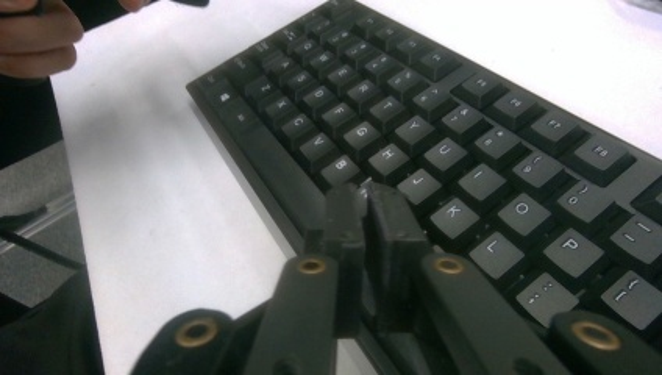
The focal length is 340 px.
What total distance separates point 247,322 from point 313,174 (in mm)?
99

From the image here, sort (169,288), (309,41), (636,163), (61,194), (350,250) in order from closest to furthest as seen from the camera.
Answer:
(350,250), (636,163), (169,288), (309,41), (61,194)

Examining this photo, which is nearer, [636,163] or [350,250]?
[350,250]

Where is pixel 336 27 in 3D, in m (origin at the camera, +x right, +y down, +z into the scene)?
(0.004, -0.100, 0.212)

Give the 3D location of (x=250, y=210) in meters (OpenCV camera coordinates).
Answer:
(-0.040, 0.011, 0.171)

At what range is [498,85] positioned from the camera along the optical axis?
15.5 centimetres

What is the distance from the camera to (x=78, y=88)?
26.9cm

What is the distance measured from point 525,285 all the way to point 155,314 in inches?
5.82

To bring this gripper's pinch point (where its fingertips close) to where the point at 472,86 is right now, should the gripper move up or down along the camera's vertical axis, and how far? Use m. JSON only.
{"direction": "up", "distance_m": 0.054}

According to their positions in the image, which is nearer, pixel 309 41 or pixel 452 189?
pixel 452 189

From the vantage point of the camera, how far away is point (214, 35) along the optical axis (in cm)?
27.5

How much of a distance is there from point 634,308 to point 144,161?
0.769 ft

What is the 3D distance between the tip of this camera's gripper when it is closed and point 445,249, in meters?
0.038

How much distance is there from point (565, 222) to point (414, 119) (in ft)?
0.235

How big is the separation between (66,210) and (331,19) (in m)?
1.238

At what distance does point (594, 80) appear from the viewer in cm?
17.7

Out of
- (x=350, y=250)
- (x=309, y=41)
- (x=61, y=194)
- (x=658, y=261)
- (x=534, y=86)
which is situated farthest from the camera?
(x=61, y=194)

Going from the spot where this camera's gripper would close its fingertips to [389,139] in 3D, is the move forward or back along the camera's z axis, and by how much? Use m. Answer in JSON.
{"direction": "forward", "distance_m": 0.044}

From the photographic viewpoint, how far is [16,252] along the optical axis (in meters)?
1.051

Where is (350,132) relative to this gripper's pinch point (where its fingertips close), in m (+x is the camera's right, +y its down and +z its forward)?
(0.000, -0.032, 0.046)

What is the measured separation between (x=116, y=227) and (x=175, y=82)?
0.392 ft

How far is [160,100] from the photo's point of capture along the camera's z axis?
0.239m

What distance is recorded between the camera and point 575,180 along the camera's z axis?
0.124m

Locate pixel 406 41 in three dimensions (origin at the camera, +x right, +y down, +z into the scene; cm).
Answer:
(4.2, -8.0, 18.6)

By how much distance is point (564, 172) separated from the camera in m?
0.126

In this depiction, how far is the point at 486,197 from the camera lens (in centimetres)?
12.6

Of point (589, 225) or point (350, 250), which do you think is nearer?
point (350, 250)
